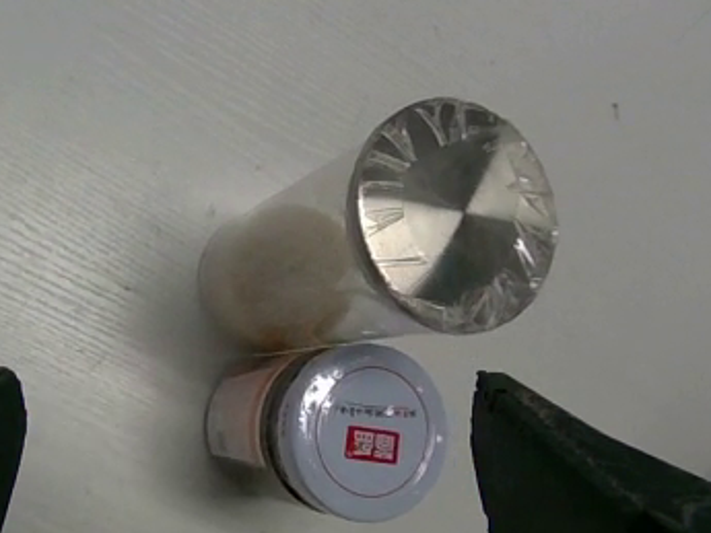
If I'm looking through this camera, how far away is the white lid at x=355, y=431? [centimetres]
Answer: ~27.3 centimetres
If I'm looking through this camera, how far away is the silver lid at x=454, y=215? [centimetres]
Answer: ~23.5 centimetres
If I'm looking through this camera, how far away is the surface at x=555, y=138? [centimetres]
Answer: ~46.5 centimetres
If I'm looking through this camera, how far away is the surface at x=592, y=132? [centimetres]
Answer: ~47.9 centimetres
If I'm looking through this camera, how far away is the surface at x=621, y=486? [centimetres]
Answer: ~9.2 centimetres
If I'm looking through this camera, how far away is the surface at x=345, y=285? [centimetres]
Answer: ~24.0 centimetres
